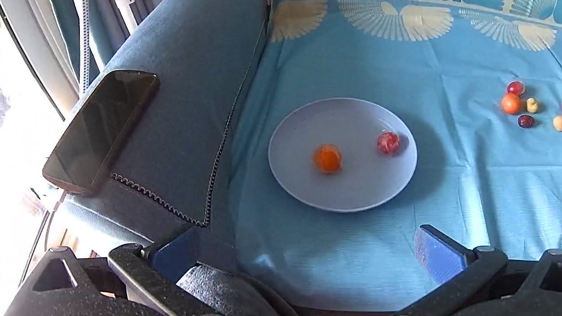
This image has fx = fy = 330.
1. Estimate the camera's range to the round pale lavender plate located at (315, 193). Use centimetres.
41.3
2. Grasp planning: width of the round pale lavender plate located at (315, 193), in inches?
7.9
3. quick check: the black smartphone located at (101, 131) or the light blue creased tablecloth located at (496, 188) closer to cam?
black smartphone
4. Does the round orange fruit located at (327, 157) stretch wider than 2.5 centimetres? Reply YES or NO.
YES
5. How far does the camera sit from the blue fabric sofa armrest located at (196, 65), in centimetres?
41.1
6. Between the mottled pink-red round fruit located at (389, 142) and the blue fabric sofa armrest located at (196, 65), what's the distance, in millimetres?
280
